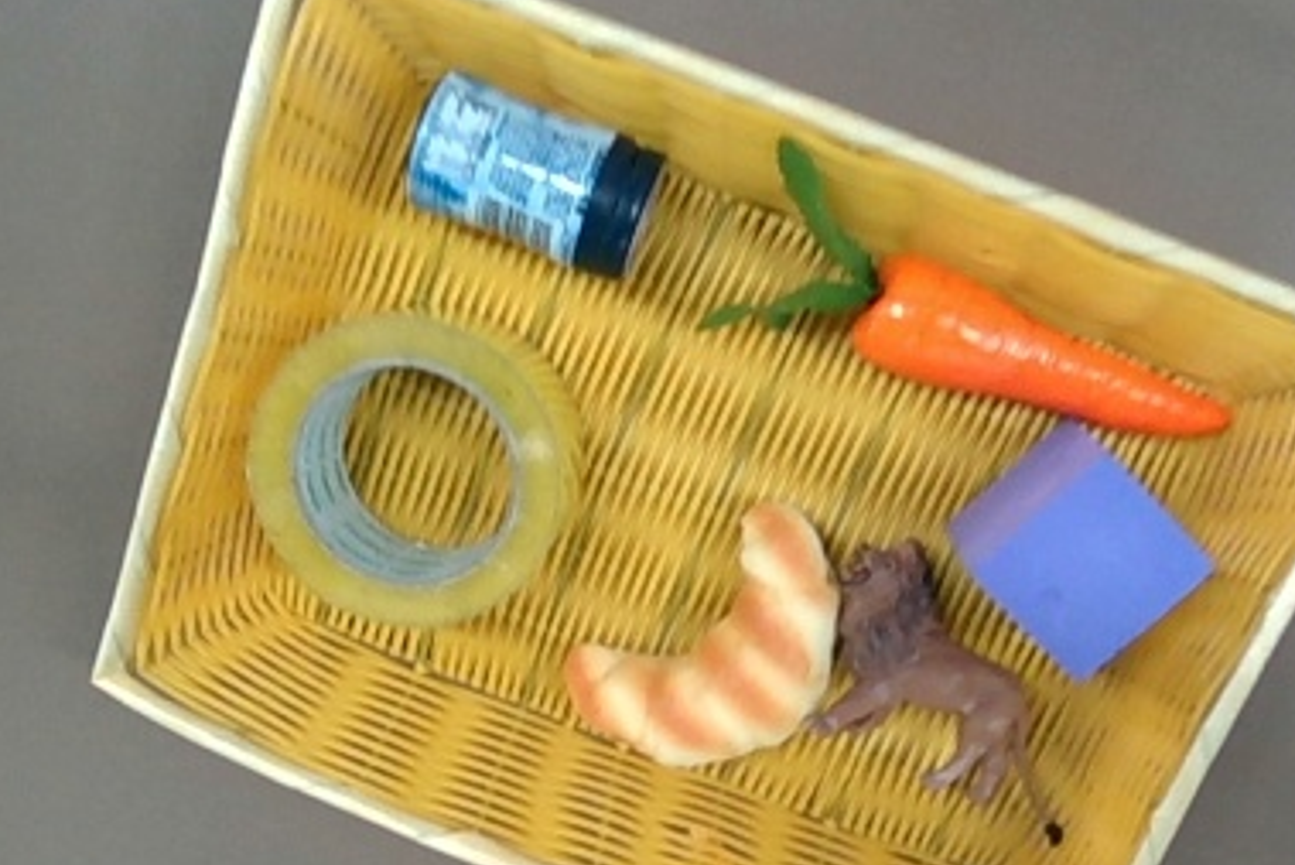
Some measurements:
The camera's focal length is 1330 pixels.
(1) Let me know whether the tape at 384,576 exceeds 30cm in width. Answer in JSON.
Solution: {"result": false}
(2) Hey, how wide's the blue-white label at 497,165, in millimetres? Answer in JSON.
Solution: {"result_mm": 58}
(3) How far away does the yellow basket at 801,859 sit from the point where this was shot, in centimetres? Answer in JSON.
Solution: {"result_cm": 53}
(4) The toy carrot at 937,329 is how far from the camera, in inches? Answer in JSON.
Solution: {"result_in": 18}
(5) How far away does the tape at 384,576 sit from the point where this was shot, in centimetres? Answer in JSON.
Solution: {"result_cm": 48}
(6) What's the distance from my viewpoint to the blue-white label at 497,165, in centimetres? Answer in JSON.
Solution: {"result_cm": 43}
